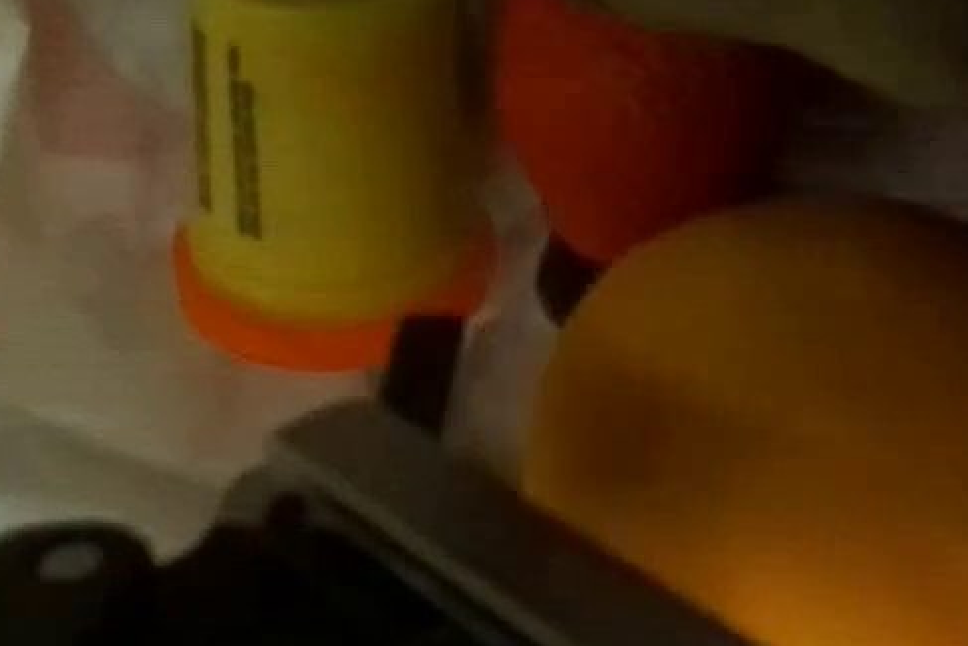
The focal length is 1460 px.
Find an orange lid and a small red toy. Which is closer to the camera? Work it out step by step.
Orange lid: at (295, 338), depth: about 23.1 cm
Small red toy: at (621, 120), depth: about 19.9 cm
Compare the depths: 19.9 < 23.1
Answer: small red toy
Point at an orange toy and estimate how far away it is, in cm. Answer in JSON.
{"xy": [861, 458], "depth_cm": 15.3}
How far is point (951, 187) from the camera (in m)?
0.23
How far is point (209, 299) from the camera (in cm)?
23.6
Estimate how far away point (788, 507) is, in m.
0.15
